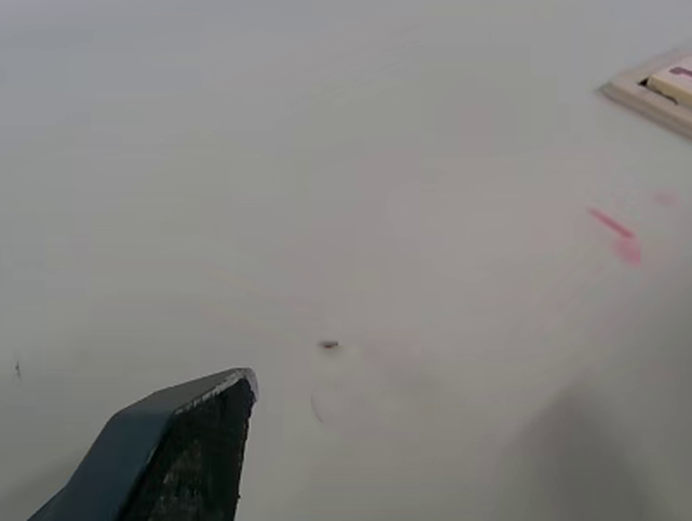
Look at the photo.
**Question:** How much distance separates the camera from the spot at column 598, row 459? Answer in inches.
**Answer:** 4.8 in

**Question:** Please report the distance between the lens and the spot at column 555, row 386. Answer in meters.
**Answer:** 0.136 m

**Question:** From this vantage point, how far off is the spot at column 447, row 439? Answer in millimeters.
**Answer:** 126 mm

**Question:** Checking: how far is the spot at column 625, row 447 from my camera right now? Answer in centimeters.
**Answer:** 12.4 cm

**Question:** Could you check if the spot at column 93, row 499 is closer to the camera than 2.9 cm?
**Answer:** No

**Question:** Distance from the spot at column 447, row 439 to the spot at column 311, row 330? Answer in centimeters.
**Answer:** 3.9 cm

